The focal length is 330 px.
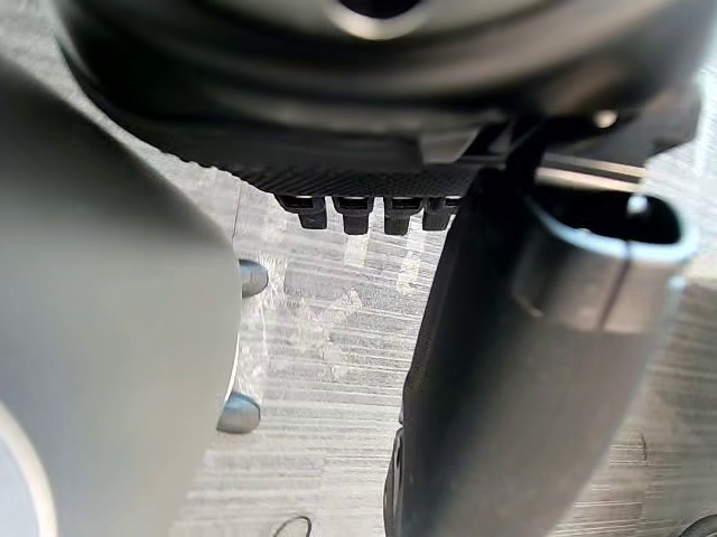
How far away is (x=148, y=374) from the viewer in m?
0.137

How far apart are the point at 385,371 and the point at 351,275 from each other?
0.223 m

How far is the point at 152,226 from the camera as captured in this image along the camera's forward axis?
0.442ft

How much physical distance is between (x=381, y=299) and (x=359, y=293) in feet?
0.166

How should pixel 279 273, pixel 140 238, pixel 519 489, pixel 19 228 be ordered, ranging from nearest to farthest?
pixel 519 489 → pixel 19 228 → pixel 140 238 → pixel 279 273

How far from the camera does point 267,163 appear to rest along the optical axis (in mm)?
62

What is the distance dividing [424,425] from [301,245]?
1.909 feet

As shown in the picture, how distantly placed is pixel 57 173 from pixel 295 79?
10.3 cm

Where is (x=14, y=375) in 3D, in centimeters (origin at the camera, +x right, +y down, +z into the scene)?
(-9.8, 2.4, 8.8)

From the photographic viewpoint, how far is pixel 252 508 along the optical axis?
0.648 m

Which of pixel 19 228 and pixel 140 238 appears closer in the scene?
pixel 19 228

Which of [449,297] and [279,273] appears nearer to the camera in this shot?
[449,297]

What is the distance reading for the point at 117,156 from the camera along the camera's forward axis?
0.126 meters

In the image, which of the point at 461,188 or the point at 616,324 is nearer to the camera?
the point at 616,324

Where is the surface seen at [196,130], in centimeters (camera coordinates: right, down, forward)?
(-2.8, -2.4, 5.2)

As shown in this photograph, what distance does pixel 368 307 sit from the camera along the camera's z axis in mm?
682

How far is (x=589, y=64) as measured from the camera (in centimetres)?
3.9

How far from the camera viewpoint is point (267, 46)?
4.0cm

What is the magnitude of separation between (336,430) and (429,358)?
0.689m

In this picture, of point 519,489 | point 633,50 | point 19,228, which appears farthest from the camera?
point 19,228

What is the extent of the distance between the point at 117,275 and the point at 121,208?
25mm

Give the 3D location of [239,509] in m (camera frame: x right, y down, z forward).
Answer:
(-0.260, 0.431, 0.641)

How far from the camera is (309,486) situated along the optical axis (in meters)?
0.678
